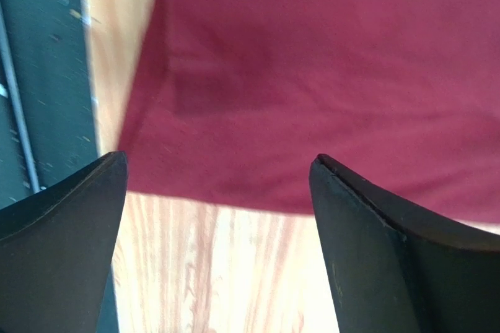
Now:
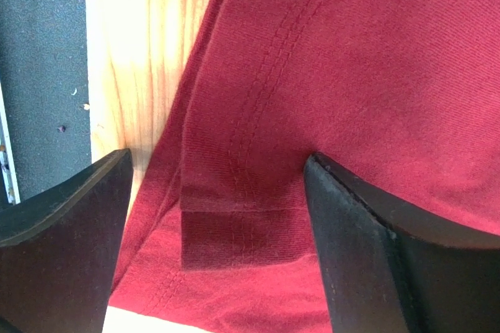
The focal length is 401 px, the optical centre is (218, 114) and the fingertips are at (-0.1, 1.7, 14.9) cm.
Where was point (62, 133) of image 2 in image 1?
[55, 41]
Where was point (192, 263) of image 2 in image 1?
[185, 115]
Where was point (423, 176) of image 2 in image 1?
[351, 32]
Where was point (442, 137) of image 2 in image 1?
out of view
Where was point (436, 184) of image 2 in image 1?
[362, 39]
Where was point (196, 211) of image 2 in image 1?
[184, 70]
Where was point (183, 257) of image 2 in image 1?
[176, 117]
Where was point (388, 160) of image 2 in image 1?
[322, 18]
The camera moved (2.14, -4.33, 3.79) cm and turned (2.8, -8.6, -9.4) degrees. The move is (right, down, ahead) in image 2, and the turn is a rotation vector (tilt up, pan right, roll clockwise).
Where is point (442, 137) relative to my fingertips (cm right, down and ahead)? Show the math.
In image 1: out of view, so can't triangulate
Depth by eye: about 13.9 cm
Right of the camera = (x - centre x) * depth / focal length = (442 - 218) * 13.9 / 401 = 7.8 cm
Down from the camera = (y - centre y) * depth / focal length = (137 - 114) * 13.9 / 401 = 0.8 cm
Offset = (right, down, depth) - fingertips = (7.8, 0.8, 13.9) - (-0.1, 1.7, 14.9) = (7.9, -0.9, -1.0) cm
Would the fingertips close on that exact spot? no
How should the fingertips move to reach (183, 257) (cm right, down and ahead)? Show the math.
In image 1: (176, 117)
Lens distortion: small
Without the rotation = (176, 117) rotated by (-2.8, 8.6, 9.4) degrees = (235, 135)
Parallax in y = 135 - 257 = -122 px
Pixels from centre = 135 - 114 = 21 px
Depth = (focal length * move down - pixels from centre * move ahead) / parallax = (401 * (-4.33) - 21 * 3.79) / (-122) = (-1736.33 - 79.59) / (-122) = -1815.92 / (-122) = 14.9 cm
Right of the camera = (x - centre x) * depth / focal length = (183 - 218) * 14.9 / 401 = -1.3 cm
Down from the camera = (y - centre y) * depth / focal length = (257 - 114) * 14.9 / 401 = 5.3 cm
Offset = (right, down, depth) - fingertips = (-1.3, 5.3, 14.9) - (-0.1, 1.7, 14.9) = (-1.2, 3.6, 0.0) cm
Would the fingertips close on that exact spot? no
